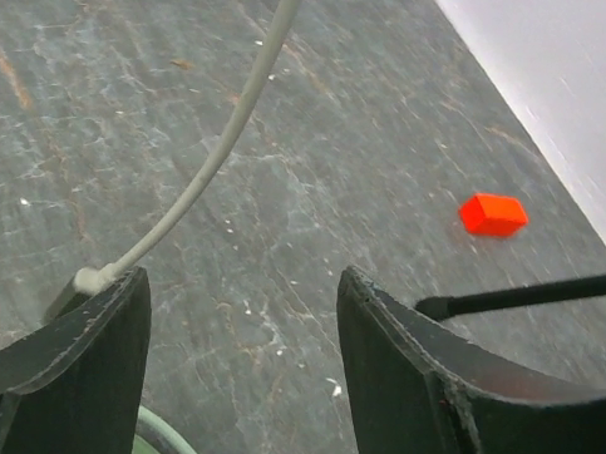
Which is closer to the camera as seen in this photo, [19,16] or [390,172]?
[19,16]

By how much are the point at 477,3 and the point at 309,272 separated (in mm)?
536

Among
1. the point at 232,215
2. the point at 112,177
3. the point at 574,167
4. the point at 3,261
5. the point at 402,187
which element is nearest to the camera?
the point at 3,261

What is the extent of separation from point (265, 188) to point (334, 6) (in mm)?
316

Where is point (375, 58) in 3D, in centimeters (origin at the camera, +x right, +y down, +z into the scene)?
(7.7, -18.3, 59.3)

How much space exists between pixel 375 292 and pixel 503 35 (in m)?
0.68

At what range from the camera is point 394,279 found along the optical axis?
0.41m

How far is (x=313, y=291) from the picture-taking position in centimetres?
37.4

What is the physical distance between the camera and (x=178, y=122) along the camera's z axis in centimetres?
40.8

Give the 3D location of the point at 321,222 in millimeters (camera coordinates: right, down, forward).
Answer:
(13, -4, 415)

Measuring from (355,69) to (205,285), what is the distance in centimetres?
32.2

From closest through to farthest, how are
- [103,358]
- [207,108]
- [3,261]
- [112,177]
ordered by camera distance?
[103,358] < [3,261] < [112,177] < [207,108]

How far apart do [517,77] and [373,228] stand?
377 mm

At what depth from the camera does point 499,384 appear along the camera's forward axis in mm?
74

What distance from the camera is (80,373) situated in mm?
83

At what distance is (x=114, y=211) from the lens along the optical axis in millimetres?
336

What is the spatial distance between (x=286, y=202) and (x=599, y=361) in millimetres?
288

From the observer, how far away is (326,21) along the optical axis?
59.4cm

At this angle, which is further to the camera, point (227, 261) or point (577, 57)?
point (577, 57)

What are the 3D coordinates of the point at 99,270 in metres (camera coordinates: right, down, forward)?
(-0.120, 0.025, 0.309)

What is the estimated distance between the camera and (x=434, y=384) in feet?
0.25

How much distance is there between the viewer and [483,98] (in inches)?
25.61

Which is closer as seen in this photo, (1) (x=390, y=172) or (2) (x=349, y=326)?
(2) (x=349, y=326)
